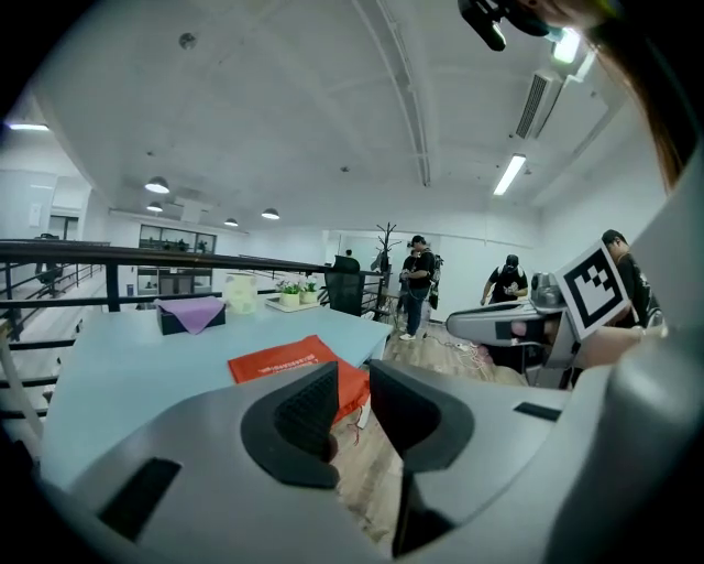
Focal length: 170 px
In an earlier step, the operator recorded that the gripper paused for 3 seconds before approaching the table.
<question>Estimate how far from the lens the bag at 289,360 is. Report lengths in m. No need to be exact.</question>
<answer>0.4</answer>
<question>What's the distance from my viewpoint to pixel 486,167? Report lengths in m. No need to be exact.</question>
<answer>2.4</answer>
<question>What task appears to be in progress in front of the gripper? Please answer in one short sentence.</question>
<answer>The gripper appears to be handling a red fabric item at the edge of the table.</answer>
<question>Would you say pixel 394,127 or pixel 345,194 is farther from the camera?</question>
<answer>pixel 345,194</answer>
<question>Give me the depth of pixel 446,271. Report lengths in m. No need to be exact.</question>
<answer>3.7</answer>
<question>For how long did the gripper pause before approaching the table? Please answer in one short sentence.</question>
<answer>The gripper paused for 3 seconds.</answer>
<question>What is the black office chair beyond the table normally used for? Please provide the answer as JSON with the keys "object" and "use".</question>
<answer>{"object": "black office chair", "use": "sitting"}</answer>
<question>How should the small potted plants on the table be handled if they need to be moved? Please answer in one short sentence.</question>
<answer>Each plant should be held by its pot and kept upright so that the leaves are not damaged.</answer>
